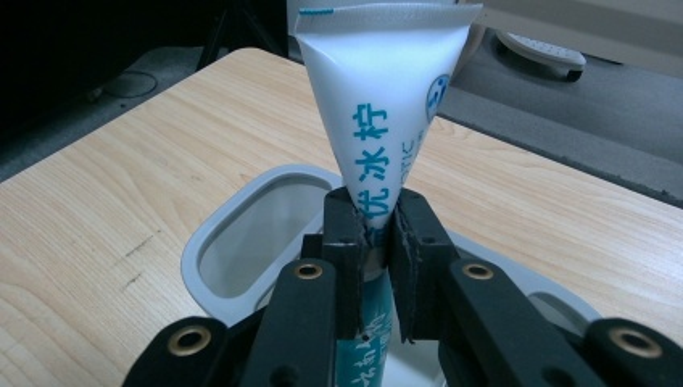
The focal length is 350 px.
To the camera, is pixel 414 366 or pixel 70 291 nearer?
pixel 414 366

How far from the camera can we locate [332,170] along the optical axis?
323mm

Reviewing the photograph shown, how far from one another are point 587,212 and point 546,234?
5.1 cm

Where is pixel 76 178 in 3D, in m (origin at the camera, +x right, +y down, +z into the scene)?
(-0.232, -0.013, 0.305)

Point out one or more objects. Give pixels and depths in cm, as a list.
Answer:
- white tube (387, 104): 7.7 cm

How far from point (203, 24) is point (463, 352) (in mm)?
1701

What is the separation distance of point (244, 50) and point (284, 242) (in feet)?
1.190

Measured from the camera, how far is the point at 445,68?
0.077 m

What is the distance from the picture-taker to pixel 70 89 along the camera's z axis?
127.0 cm

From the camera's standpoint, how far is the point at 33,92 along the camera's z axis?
3.859 ft

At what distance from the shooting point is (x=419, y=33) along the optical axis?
2.91 inches

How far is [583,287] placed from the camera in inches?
9.91

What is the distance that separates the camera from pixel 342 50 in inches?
2.89

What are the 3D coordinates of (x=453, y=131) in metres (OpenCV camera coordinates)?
(0.117, -0.064, 0.364)

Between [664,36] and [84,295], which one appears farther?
[664,36]

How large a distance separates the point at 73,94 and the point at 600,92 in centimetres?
214.7

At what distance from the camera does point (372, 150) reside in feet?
0.272

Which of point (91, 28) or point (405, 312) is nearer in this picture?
point (405, 312)
